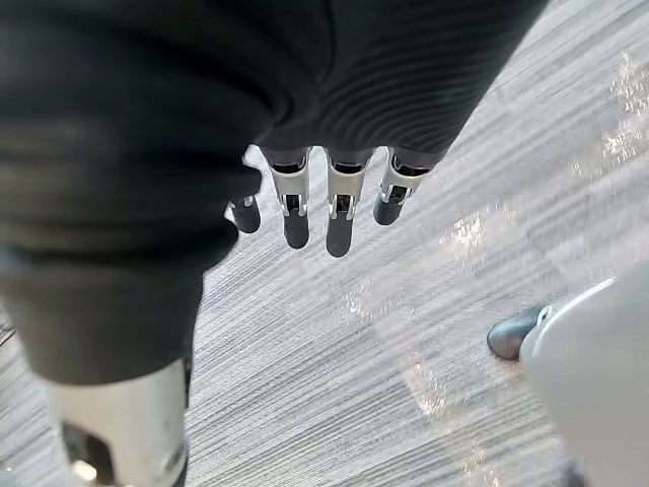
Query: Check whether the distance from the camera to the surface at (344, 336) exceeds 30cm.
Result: Yes
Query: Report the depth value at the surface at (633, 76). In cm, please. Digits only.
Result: 45.4
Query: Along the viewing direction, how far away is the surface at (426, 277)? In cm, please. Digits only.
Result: 53.7
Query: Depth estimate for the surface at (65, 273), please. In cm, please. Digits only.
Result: 4.0
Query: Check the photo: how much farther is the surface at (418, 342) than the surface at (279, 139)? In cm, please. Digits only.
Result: 46.1
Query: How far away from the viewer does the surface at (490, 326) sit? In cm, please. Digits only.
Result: 48.9
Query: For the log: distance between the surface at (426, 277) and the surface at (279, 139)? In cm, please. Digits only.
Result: 51.2
